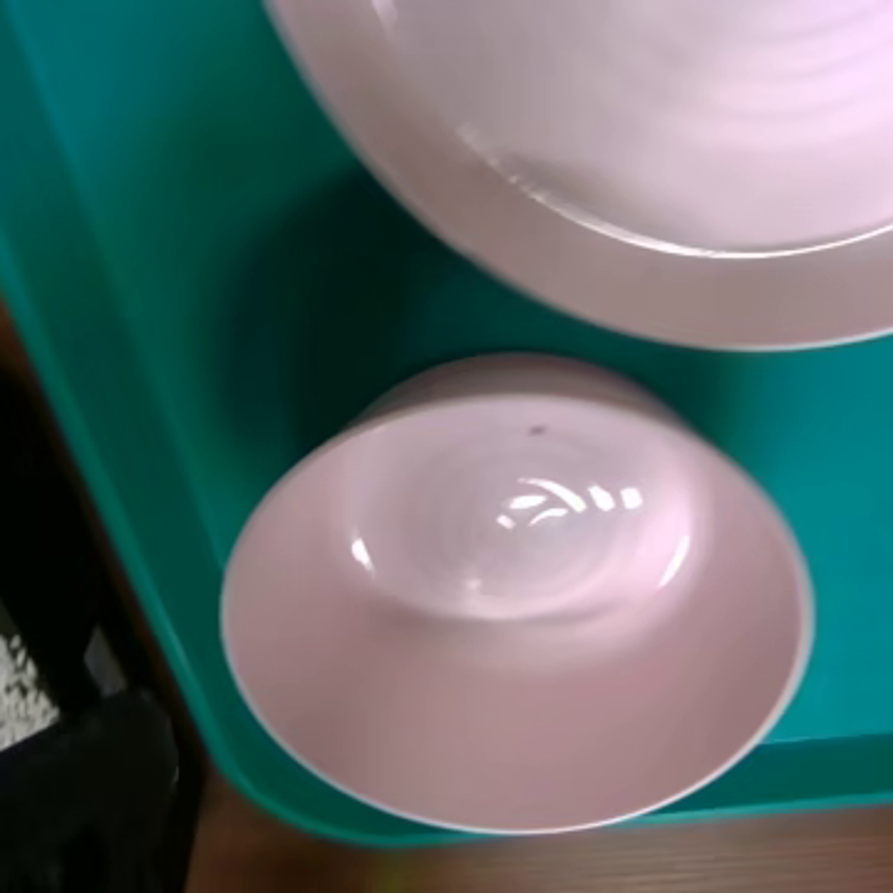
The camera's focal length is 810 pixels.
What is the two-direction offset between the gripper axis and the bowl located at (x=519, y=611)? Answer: 10 millimetres left / 64 millimetres down.
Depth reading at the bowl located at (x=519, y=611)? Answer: Approximately 219 millimetres.
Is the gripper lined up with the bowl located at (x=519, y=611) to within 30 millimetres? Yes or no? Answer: No.
